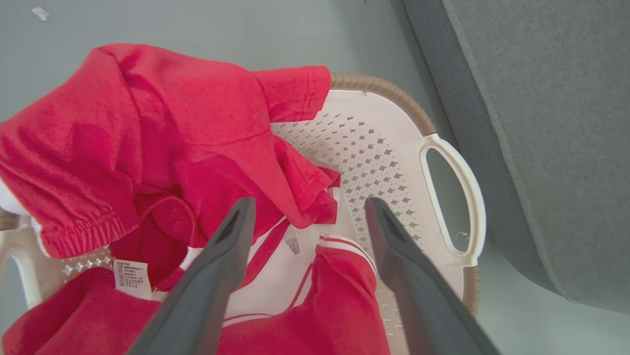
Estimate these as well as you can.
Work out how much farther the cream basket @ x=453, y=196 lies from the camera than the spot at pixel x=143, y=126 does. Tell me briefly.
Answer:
0.271 metres.
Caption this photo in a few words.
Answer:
Gripper above red clothes in a laundry basket
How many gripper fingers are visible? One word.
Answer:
Two
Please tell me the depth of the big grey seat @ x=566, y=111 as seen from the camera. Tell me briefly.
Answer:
Close to 0.252 metres.
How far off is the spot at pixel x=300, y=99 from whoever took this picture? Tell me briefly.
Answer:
That's 0.192 metres.
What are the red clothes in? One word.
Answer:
Basket
